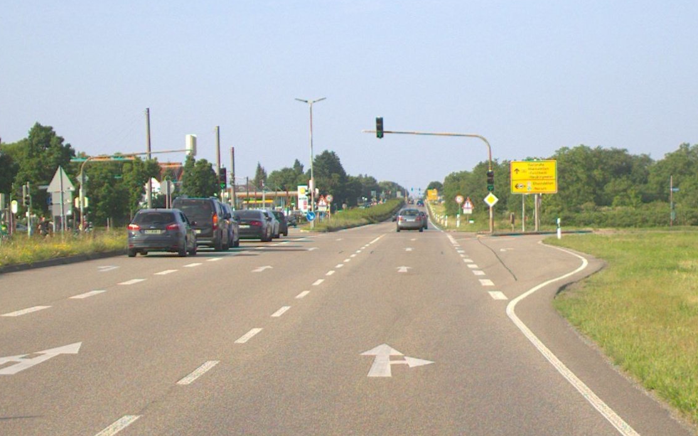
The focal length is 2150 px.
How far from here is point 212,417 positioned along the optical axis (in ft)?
50.3

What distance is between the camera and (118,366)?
2036 cm

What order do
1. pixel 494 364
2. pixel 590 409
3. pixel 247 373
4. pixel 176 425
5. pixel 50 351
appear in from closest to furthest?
pixel 176 425, pixel 590 409, pixel 247 373, pixel 494 364, pixel 50 351

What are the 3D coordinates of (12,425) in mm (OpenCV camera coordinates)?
(-2299, 1406, 14744)

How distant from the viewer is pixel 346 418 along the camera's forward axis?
50.1 feet

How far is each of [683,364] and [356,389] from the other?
297cm

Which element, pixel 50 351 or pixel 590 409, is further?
pixel 50 351

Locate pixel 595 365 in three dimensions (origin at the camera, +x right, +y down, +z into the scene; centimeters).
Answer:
(238, 141, 2066)

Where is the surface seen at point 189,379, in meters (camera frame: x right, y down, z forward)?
(-1.39, 1.39, 18.69)

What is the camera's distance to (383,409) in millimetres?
16141

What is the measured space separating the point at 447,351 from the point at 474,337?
242 centimetres

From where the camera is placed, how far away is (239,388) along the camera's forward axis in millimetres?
17857

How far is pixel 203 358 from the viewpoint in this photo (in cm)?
2131

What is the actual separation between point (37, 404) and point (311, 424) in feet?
8.13

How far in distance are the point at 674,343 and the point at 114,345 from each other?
6004 mm

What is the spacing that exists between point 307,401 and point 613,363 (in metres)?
4.95

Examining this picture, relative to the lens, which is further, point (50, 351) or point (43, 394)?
point (50, 351)

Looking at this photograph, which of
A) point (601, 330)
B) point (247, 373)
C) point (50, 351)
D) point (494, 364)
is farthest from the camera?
point (601, 330)

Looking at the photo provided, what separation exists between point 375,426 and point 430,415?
3.02 ft

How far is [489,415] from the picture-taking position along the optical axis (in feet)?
51.2

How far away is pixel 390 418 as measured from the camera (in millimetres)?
15142

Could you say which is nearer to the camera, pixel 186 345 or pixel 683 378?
pixel 683 378

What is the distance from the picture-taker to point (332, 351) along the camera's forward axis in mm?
22529
